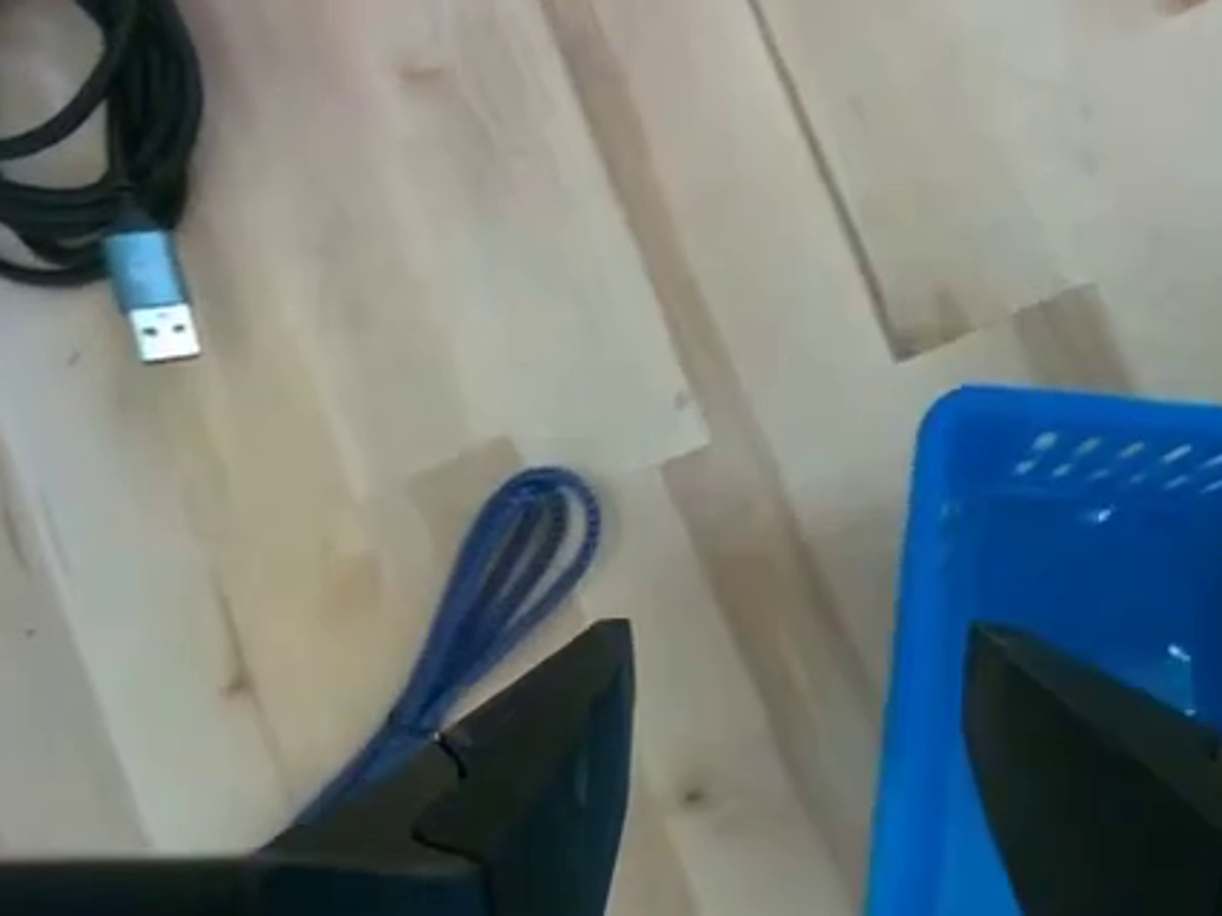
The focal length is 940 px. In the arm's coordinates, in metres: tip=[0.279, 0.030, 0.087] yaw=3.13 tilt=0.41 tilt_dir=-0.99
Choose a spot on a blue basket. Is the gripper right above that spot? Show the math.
Blue basket: at (1097, 502)
Where the gripper would land: (878, 588)
Gap right in the picture ≈ 0.044 m
Gap up in the picture ≈ 0.019 m
Picture right, in the arm's axes = (cos(yaw), sin(yaw)) = (cos(3.13), sin(3.13)) = (-1.000, 0.012)
Picture up, in the arm's axes = (-sin(yaw), cos(yaw)) = (-0.012, -1.000)
Move = gap right × picture right + gap up × picture up = 0.044 × (-1.000, 0.012) + 0.019 × (-0.012, -1.000) = (-0.044, -0.018) m
New position = tip + move = (0.279, 0.030) + (-0.044, -0.018) = (0.235, 0.012) m
Distance to move = √((-0.044)² + (-0.018)²) = 0.048 m
Lined up (within 0.02 m)? 0.048 ≥ 0.02, so no
